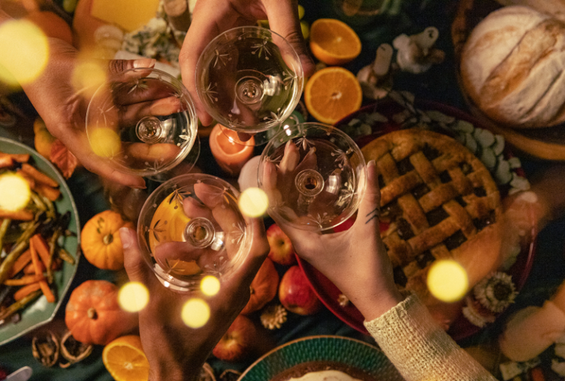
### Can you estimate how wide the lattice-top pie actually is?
9.1 in

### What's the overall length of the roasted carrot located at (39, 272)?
3.5 in

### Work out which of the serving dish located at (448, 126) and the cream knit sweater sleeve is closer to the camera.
The cream knit sweater sleeve

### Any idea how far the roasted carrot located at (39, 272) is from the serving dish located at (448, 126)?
23.7 in

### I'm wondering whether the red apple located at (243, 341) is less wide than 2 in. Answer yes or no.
No

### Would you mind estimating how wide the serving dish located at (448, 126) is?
13.3 in

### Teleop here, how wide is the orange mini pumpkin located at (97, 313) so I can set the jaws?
3.6 in

